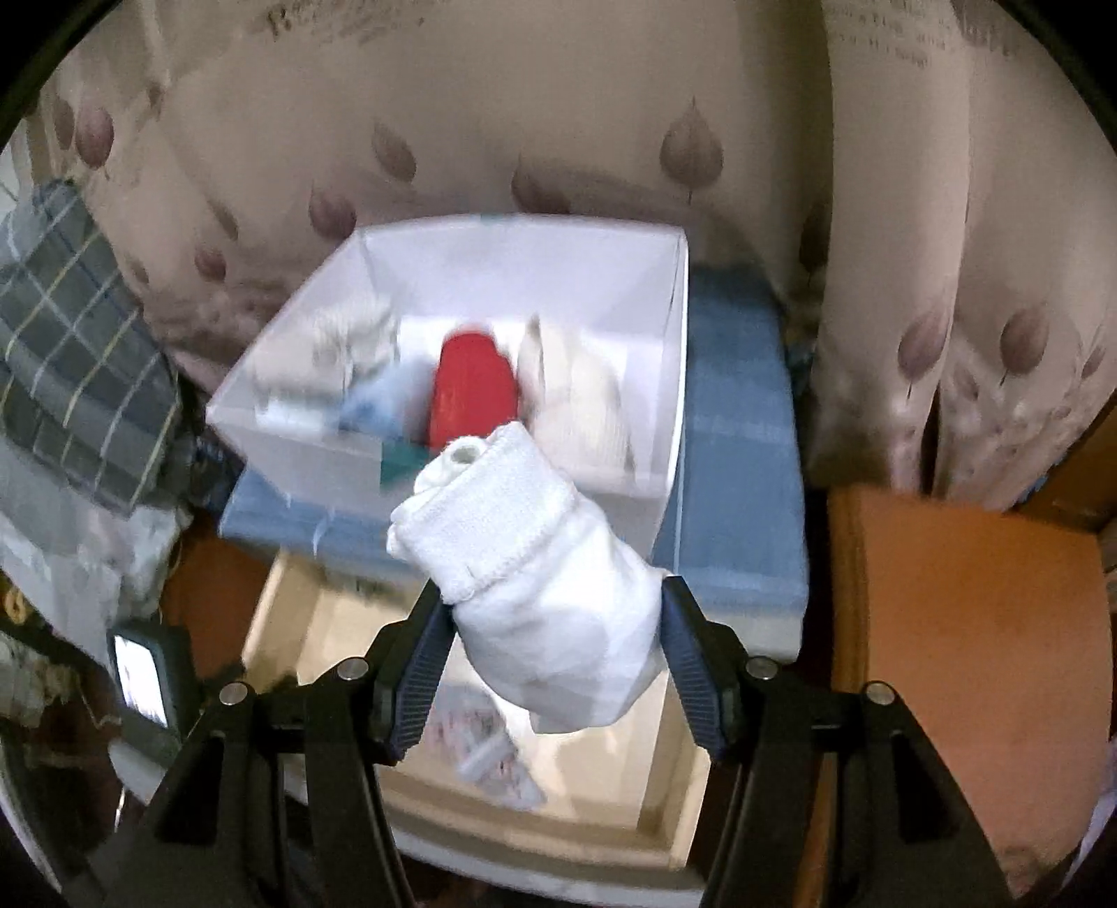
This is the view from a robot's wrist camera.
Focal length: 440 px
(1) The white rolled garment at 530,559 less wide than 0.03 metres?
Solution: No
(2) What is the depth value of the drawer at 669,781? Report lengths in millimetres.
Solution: 286
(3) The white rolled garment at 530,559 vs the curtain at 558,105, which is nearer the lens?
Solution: white rolled garment
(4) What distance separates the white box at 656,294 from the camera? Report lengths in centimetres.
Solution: 33.1
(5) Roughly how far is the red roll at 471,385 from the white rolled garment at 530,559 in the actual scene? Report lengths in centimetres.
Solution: 17.7
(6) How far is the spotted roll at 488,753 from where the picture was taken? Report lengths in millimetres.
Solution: 289
